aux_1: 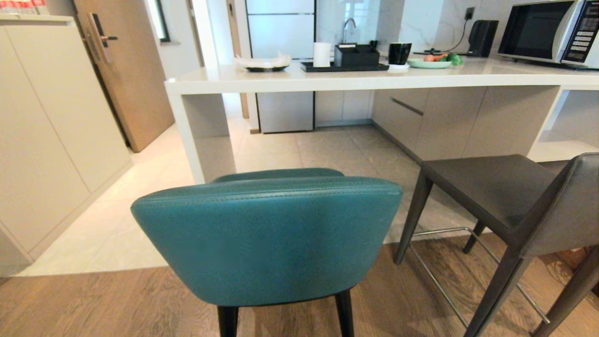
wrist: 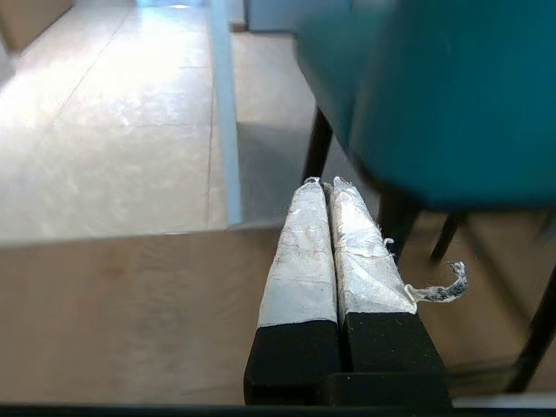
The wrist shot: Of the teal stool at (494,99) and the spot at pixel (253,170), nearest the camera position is the teal stool at (494,99).
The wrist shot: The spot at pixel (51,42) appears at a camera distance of 2.13 m.
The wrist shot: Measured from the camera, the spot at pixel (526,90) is 0.25 m away.
